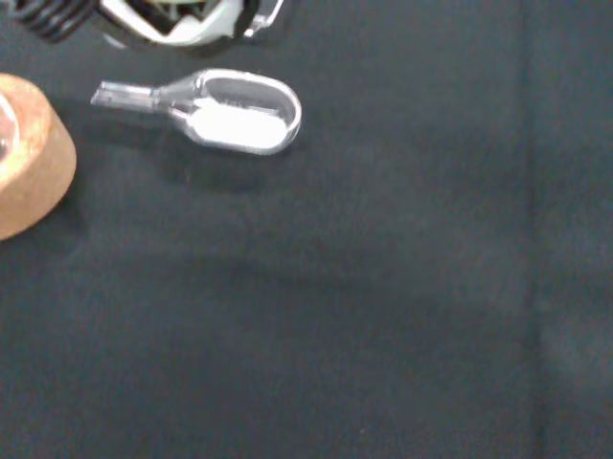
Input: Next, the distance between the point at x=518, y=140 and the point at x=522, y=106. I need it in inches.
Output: Between the point at x=518, y=140 and the point at x=522, y=106, the distance is 0.9 inches.
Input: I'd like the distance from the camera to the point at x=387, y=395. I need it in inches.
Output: From the lens, the point at x=387, y=395 is about 8.6 inches away.
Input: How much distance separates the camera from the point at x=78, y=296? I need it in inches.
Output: The distance from the camera to the point at x=78, y=296 is 9.7 inches.
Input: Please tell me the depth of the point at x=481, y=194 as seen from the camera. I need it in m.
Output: The range from the camera to the point at x=481, y=194 is 0.266 metres.
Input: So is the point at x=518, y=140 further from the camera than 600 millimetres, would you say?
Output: No
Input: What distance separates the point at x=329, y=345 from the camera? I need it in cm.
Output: The camera sees the point at x=329, y=345 at a depth of 23.0 centimetres.
